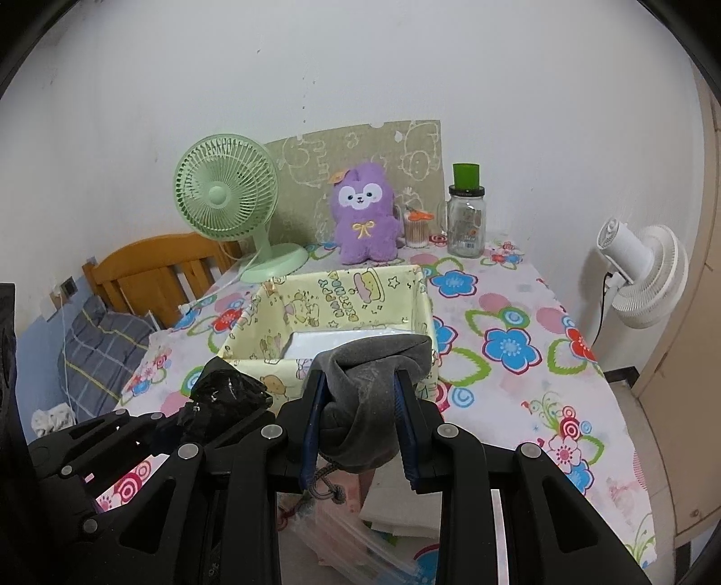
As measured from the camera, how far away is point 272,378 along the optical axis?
0.709ft

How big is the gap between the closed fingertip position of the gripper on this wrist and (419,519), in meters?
0.13

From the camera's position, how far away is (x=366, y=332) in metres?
0.36

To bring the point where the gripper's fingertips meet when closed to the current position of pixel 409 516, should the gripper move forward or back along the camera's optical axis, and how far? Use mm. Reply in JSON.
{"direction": "forward", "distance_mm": 30}

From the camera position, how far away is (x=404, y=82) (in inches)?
17.62

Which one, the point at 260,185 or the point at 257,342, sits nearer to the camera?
the point at 257,342

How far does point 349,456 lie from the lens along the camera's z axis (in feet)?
0.36

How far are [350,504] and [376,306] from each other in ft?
0.75

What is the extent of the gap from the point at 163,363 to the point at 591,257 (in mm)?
1063

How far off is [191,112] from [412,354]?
813mm

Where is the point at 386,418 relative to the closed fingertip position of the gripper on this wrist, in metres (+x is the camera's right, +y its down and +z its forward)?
(0.010, 0.009, -0.020)

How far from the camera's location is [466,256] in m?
0.53

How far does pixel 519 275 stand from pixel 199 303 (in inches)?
25.49

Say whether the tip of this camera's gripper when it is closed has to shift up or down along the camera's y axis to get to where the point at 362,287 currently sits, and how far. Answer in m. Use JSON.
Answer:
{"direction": "up", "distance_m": 0.061}

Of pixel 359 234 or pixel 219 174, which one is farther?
pixel 359 234

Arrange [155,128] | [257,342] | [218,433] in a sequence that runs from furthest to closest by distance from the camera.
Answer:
[155,128], [257,342], [218,433]

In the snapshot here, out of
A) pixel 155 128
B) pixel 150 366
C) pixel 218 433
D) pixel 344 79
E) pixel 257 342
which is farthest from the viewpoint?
pixel 155 128

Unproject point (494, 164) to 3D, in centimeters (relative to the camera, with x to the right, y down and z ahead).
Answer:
(31.3, -33.2, 52.3)

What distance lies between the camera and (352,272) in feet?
1.08

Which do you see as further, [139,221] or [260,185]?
[139,221]

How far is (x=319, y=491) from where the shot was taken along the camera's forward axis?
0.682ft

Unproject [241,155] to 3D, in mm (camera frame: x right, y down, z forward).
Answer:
(-201, -262, 396)

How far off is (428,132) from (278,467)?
645mm

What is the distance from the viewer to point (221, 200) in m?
0.42

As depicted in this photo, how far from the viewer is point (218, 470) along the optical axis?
6.2 centimetres

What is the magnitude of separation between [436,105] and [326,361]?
0.61 meters

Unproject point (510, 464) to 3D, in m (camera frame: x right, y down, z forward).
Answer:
(0.045, 0.046, 0.064)
